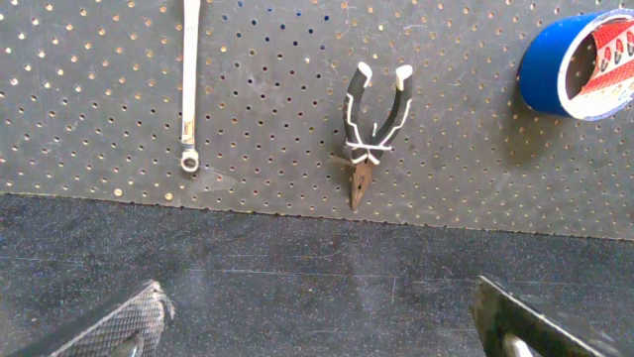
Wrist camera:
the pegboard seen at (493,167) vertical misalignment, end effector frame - 7.6 centimeters down
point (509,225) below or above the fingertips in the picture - above
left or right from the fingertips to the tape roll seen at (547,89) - right
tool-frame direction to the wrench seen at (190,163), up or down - down
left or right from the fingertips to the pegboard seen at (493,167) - right
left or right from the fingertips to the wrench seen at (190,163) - left
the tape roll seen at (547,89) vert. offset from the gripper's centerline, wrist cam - 1.8 centimeters up
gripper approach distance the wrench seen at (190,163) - 24.0 centimeters
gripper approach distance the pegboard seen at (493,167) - 27.1 centimeters
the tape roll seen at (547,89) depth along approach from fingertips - 23.9 centimeters
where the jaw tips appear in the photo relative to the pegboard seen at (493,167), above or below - below
